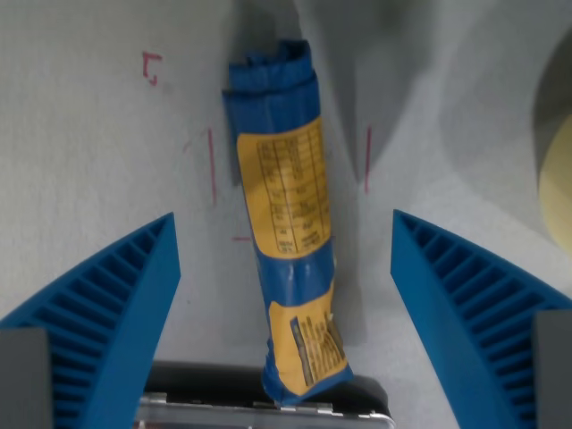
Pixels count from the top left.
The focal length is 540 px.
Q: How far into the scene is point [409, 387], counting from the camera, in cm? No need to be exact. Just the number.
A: 27
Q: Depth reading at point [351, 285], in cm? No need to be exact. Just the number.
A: 25
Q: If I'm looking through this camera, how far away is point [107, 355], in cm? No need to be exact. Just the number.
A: 10
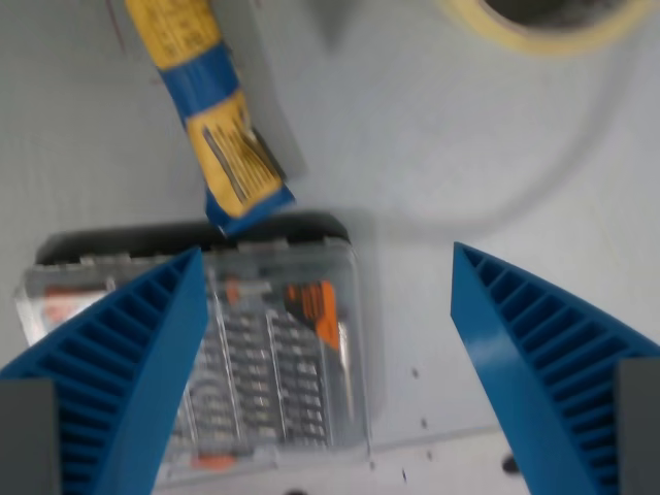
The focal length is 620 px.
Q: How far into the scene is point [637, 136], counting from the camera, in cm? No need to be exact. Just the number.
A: 31
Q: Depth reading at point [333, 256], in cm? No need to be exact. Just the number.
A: 31
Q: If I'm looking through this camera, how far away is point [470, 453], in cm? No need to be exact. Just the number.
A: 39
